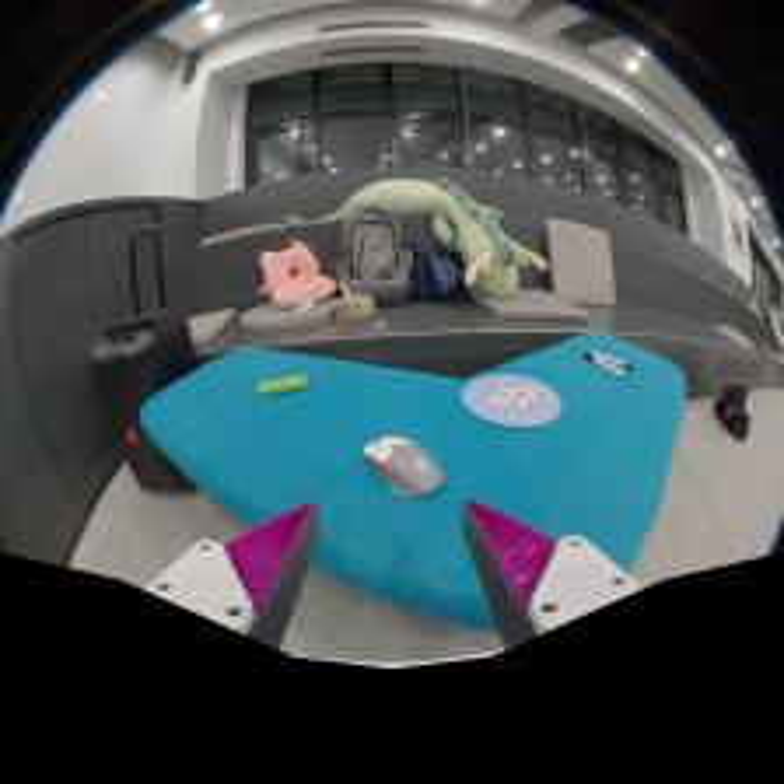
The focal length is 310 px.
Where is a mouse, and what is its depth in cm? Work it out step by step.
Location: (407, 470)
Edge pixels: (385, 483), (420, 449)
Span in the image = √((420 − 385)² + (483 − 449)²) = 49 px
Real span ≈ 6.6 cm
Depth = focal length × real span / span in the image = 310 × 6.6 / 49 = 41.8 cm
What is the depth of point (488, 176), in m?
1.642
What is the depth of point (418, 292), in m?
1.326
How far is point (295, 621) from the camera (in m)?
0.539
